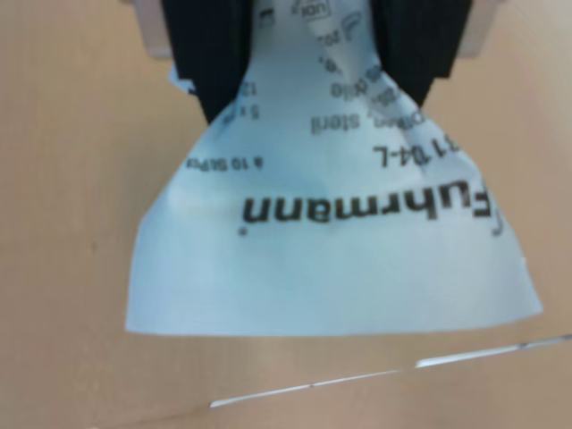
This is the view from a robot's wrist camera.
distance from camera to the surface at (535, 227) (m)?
It's roughly 0.247 m from the lens.
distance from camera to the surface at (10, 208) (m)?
It's roughly 0.229 m from the lens.
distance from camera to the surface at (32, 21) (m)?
It's roughly 0.270 m from the lens.
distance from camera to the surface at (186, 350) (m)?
It's roughly 0.211 m from the lens.
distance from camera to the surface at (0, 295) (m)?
It's roughly 0.214 m from the lens.
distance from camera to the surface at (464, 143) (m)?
It's roughly 0.263 m from the lens.
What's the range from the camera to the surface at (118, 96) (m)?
Its depth is about 0.256 m.
